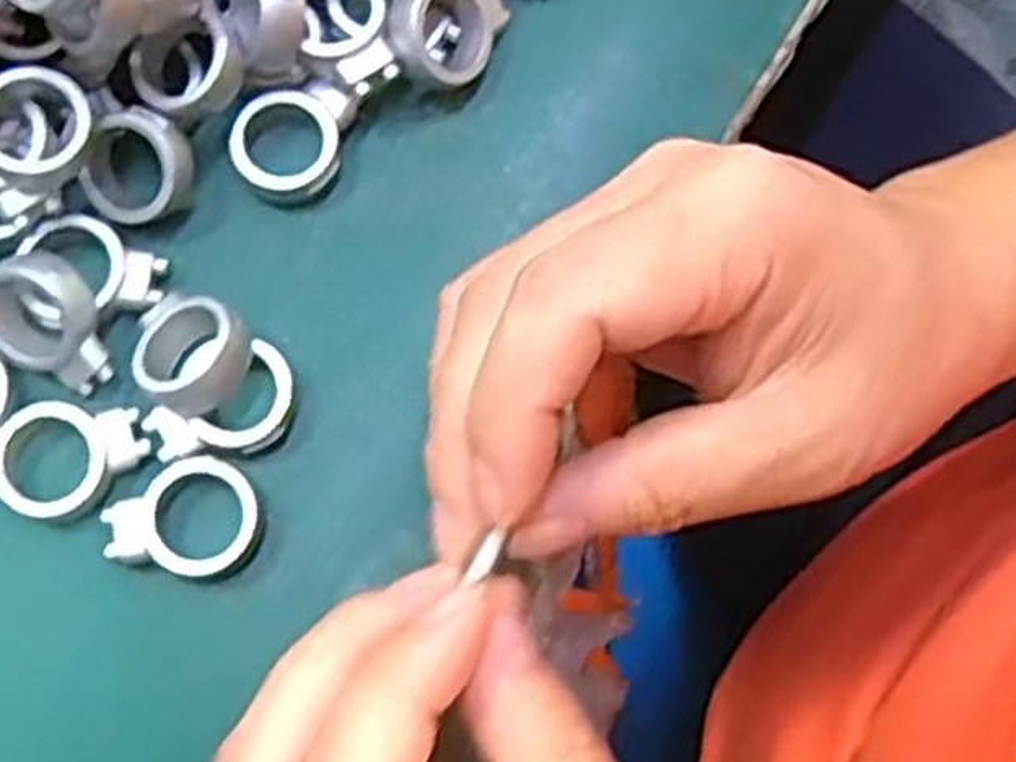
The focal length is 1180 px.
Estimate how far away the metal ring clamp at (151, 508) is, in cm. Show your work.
Edge pixels: (100, 518), (263, 518)
Actual size ≈ 3.6 cm
Apparent size = 263 - 100 = 163 px
Depth = focal length × actual size / apparent size = 1180 × 3.6 / 163 = 26.1 cm
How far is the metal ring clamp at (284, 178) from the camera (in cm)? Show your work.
Edge pixels: (227, 144), (342, 144)
Actual size ≈ 2.8 cm
Apparent size = 342 - 227 = 115 px
Depth = focal length × actual size / apparent size = 1180 × 2.8 / 115 = 28.7 cm
